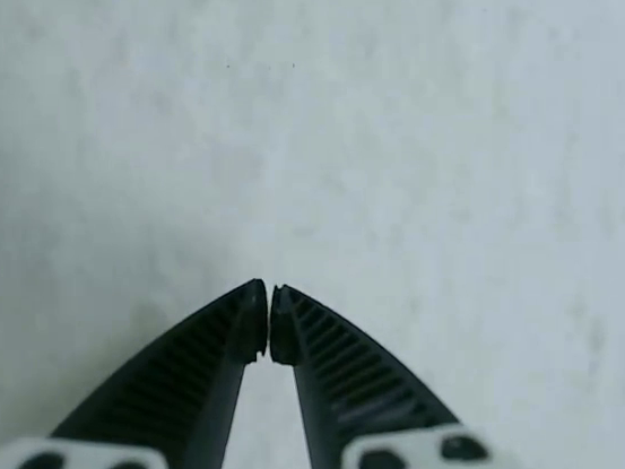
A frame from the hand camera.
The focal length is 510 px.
Estimate how far pixel (126, 119) lies from pixel (38, 121) in the physical scene. Answer in inches. Format: JSON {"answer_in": 1.1}
distance camera pixel (185, 336)
Answer in inches. Format: JSON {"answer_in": 4.3}
Please compute the straight-line distance between pixel (236, 96) and pixel (140, 34). Answer in inches. Format: JSON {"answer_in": 1.6}
Need depth of pixel (38, 121) from the camera. Answer in inches. Format: JSON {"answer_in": 6.5}
Camera distance of pixel (236, 96)? Answer in inches. Format: JSON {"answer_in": 7.4}
